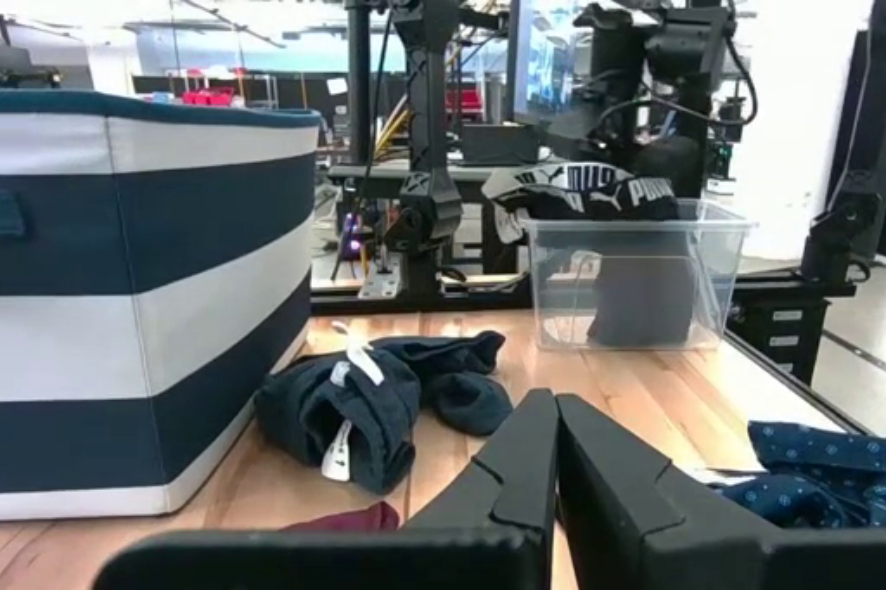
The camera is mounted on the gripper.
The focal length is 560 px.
To bring the tool in line with the white tag near (334, 461), nudge it left.
Moving straight along its axis, the tool tip reaches the level of the tall striped basket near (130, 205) after 22.9 cm.
To be level with the white tag near (334, 461), the gripper must still advance 27.6 cm.
Seen from the wrist camera, the tall striped basket is offset from the fingertips by 22.9 cm left.
